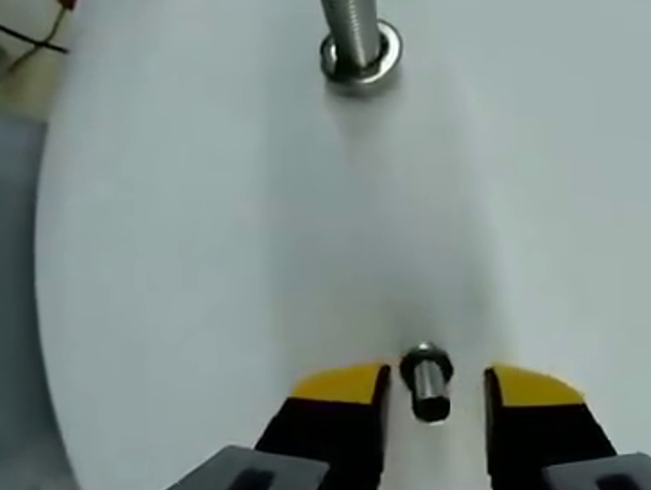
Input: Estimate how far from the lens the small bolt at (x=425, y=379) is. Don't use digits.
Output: twelve centimetres
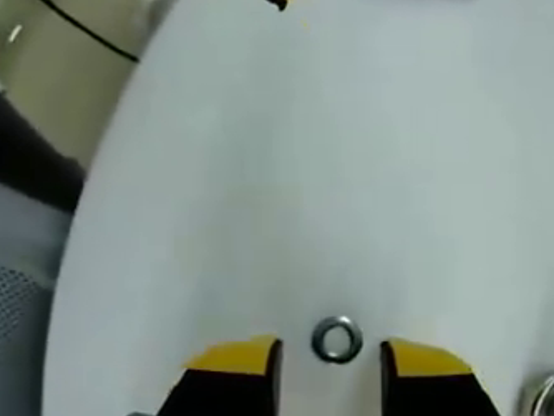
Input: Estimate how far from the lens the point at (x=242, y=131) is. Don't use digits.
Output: sixteen centimetres
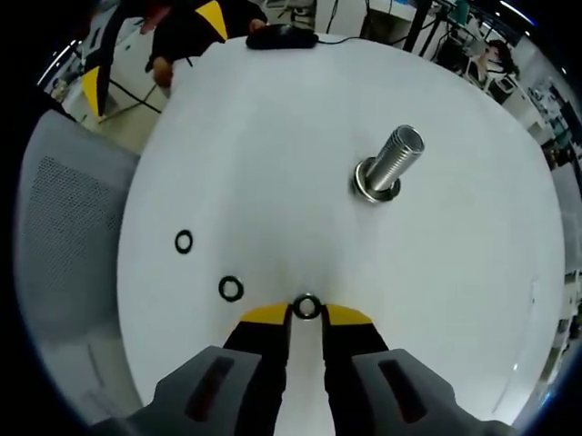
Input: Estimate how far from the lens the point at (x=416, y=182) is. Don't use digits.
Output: fifteen centimetres
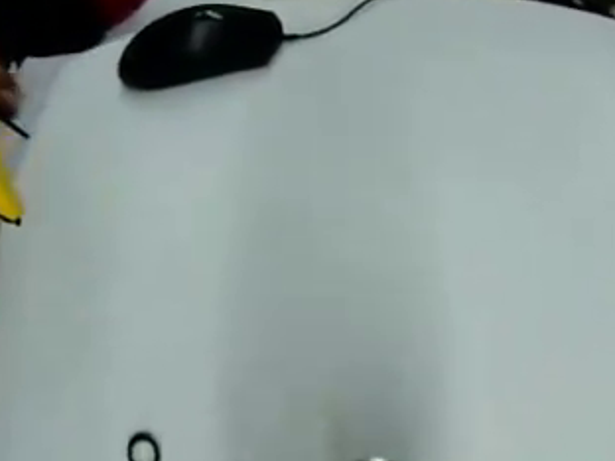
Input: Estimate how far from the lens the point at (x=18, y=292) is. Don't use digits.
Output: twenty-one centimetres
